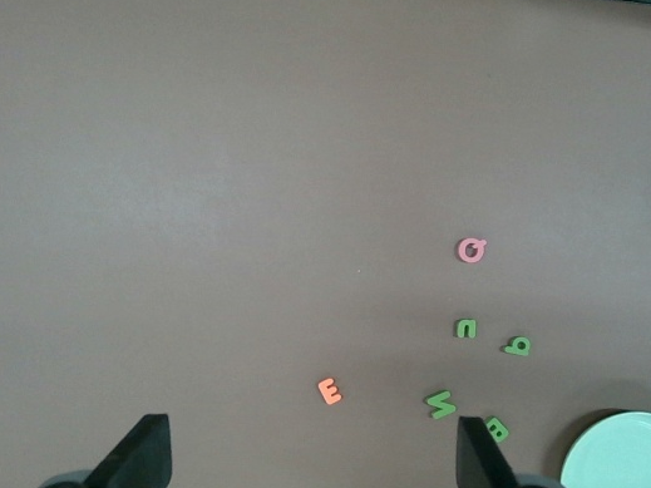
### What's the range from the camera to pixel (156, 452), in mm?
around 141 mm

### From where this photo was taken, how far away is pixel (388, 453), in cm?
around 63.3 cm

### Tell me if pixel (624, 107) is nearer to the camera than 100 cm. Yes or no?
yes

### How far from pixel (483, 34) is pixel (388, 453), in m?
around 0.568 m

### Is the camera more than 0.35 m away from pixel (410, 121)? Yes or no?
yes

